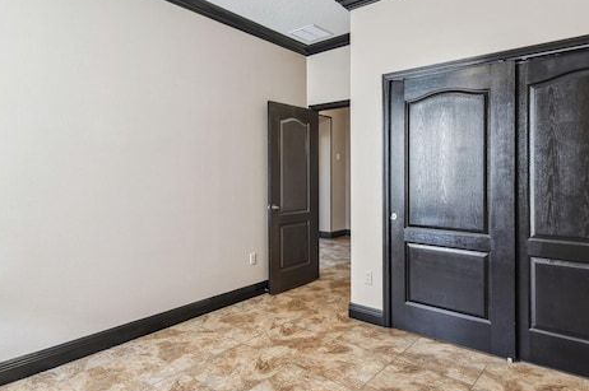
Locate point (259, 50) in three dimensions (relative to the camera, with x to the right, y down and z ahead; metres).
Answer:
(-0.37, -1.59, 4.08)

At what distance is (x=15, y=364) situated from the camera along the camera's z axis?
259 cm

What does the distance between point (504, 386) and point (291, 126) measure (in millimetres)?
3094

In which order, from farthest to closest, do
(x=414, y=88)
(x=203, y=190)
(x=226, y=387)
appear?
(x=203, y=190) > (x=414, y=88) > (x=226, y=387)

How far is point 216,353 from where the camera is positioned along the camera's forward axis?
291cm

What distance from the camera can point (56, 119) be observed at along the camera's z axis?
2.70 metres

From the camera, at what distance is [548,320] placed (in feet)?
8.30

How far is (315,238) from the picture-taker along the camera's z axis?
15.5 feet

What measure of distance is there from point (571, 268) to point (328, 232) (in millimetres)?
5396

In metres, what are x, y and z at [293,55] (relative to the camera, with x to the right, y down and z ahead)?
(0.00, -1.69, 4.47)

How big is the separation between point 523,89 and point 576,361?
1807 millimetres

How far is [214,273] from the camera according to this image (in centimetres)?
379

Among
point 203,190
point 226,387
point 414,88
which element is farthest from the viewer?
point 203,190

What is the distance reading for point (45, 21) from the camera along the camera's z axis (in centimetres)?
261

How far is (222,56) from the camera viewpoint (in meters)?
3.73

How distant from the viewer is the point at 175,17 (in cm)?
335

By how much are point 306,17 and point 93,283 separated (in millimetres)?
3037

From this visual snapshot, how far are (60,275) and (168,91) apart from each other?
1.66 meters

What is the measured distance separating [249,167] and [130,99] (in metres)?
1.36

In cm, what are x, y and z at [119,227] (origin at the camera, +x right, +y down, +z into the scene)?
(-136, 24, 307)

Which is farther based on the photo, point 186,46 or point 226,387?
point 186,46

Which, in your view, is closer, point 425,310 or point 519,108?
point 519,108

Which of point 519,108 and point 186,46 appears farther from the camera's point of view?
point 186,46
